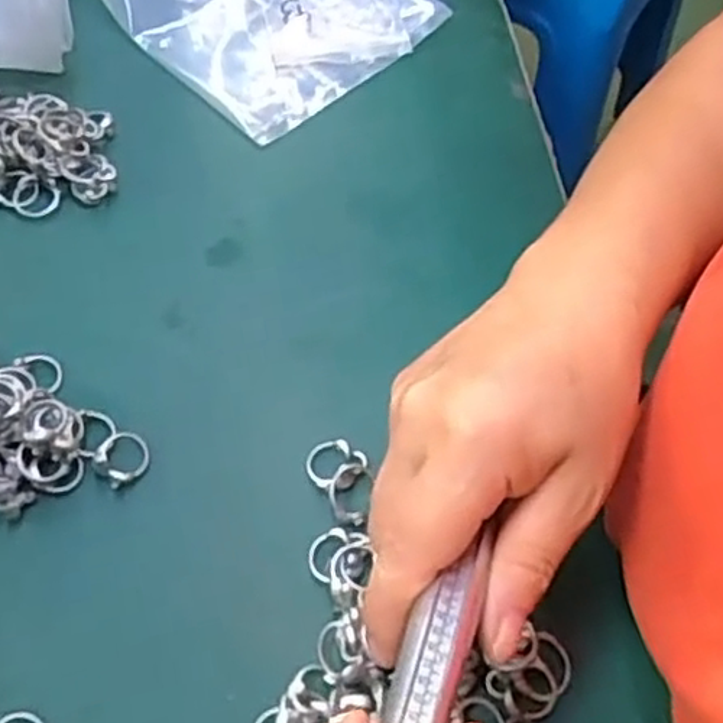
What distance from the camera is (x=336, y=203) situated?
1.461ft

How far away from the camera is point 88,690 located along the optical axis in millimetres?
327

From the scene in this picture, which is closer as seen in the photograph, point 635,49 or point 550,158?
point 550,158

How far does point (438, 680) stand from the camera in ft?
0.801

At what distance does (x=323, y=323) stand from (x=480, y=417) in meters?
0.163

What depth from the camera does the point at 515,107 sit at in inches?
18.75

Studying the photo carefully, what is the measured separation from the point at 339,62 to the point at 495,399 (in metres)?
0.298

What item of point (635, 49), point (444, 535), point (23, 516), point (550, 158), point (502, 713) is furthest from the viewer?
point (635, 49)

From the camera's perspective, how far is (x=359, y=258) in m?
0.428

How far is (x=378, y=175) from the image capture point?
45.5 centimetres

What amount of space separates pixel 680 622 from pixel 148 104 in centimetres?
36.8

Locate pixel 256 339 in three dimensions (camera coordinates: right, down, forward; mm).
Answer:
(-49, -11, 403)

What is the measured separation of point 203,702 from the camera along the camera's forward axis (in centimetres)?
32.8

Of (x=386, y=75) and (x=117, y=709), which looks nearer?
(x=117, y=709)

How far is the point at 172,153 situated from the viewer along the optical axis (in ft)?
1.511

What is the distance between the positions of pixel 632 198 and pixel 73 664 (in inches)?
10.54

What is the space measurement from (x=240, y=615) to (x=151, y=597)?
36 mm

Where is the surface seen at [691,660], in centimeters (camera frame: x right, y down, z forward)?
(9.5, 8.6, 26.7)

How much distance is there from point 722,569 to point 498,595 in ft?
0.209

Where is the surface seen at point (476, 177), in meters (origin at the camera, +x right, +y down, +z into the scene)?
(0.059, -0.096, 0.450)

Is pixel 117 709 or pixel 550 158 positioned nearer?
pixel 117 709

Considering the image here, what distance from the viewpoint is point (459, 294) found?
0.418 m

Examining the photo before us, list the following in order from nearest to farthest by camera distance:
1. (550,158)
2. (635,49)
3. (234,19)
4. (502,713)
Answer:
(502,713) → (550,158) → (234,19) → (635,49)
